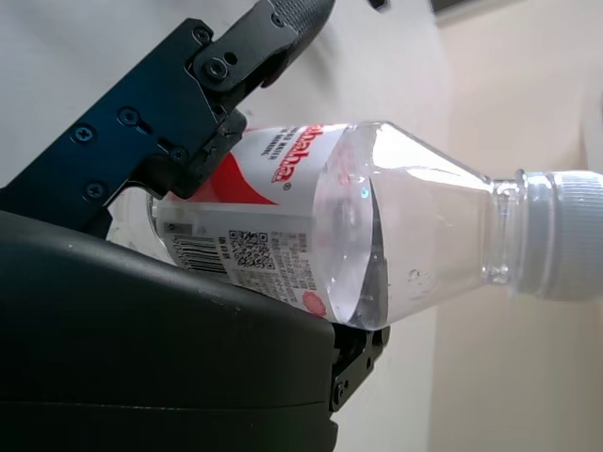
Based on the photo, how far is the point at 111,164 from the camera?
0.234ft

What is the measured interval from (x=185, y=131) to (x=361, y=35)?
40.4cm

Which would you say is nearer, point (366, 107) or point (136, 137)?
point (136, 137)

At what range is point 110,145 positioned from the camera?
0.234ft

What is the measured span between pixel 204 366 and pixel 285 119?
245 millimetres

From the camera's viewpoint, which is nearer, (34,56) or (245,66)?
(245,66)

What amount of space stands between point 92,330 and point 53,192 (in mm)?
30

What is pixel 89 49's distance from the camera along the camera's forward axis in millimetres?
158

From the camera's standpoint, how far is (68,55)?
0.150 metres

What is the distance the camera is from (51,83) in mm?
144

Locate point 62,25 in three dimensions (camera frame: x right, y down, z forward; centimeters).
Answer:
(-10.0, -8.2, 14.9)

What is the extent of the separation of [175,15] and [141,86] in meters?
0.153

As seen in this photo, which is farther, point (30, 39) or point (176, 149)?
point (30, 39)

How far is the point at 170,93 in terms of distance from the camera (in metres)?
0.077

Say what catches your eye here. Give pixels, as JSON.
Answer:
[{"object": "bottle", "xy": [348, 236]}]

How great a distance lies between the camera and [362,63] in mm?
417

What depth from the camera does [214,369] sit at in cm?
6.2

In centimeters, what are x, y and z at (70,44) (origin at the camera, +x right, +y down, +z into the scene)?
(-9.9, -7.5, 15.1)
